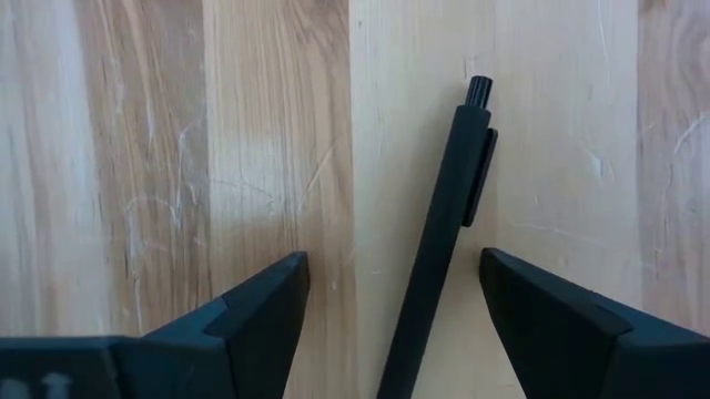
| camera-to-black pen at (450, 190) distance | 4 inches. |
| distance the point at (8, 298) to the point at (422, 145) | 5 inches. |
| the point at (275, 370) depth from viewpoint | 3 inches. |
